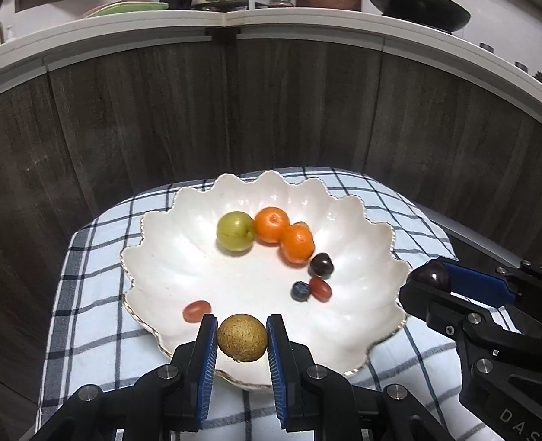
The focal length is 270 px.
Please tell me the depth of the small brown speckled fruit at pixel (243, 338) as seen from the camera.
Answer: 102 millimetres.
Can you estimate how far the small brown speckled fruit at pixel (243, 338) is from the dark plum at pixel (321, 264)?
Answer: 200 millimetres.
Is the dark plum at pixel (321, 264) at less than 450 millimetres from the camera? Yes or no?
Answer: Yes.
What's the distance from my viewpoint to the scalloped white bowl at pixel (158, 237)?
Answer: 280 millimetres.
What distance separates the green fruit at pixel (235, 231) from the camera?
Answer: 300 millimetres.
